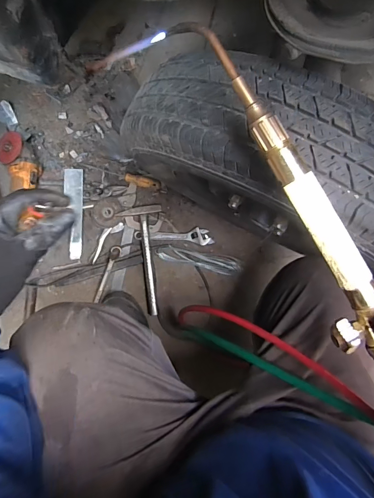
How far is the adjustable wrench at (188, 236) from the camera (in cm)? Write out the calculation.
Edges: (134, 231), (212, 238)
Physical span across the view ≈ 20.8 cm
Apparent span = √((212 − 134)² + (238 − 231)²) = 78 px
Focal length ≈ 340 px
Depth = focal length × physical span ÷ apparent span = 340 × 20.8 ÷ 78 = 90.7 cm
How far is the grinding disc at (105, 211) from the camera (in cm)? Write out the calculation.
Edges: (92, 209), (122, 209)
Physical span across the view ≈ 8.2 cm
Apparent span = 122 − 92 = 30 px
Depth = focal length × physical span ÷ apparent span = 340 × 8.2 ÷ 30 = 92.9 cm
